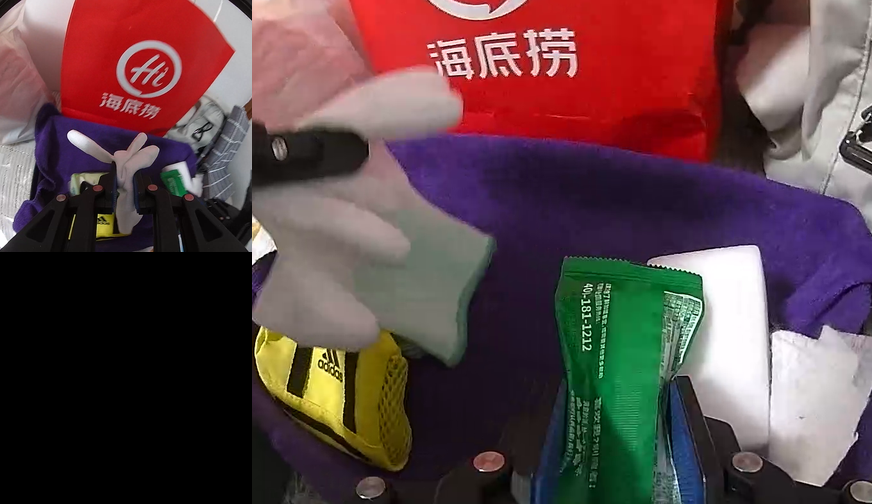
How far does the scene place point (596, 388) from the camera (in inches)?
4.19

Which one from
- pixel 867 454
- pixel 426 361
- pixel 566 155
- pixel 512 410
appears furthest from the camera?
pixel 566 155

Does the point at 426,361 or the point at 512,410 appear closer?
the point at 512,410

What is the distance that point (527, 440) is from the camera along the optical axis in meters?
0.080

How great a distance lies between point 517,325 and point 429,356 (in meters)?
0.048

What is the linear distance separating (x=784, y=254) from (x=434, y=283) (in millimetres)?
159

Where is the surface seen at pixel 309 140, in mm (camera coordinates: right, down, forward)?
(-88, -40, 113)

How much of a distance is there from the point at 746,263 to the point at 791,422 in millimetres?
62

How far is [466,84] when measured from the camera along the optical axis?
21.9 cm

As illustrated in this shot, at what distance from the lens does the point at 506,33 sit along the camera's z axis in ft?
0.602

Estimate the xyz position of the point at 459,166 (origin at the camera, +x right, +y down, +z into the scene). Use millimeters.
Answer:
(-67, -56, 246)

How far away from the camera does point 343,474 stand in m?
0.133

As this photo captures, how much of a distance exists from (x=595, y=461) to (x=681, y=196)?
5.70 inches

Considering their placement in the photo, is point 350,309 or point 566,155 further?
point 566,155

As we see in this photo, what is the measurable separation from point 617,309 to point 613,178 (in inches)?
4.14

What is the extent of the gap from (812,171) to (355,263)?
0.215 metres

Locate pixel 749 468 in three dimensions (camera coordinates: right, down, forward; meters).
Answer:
(0.036, 0.042, 0.062)

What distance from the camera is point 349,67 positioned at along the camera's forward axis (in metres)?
0.260

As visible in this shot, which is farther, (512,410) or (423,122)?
(512,410)

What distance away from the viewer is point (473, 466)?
0.230 ft

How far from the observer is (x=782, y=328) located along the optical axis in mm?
149

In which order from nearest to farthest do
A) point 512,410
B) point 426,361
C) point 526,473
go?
point 526,473, point 512,410, point 426,361

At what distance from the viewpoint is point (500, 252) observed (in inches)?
8.56
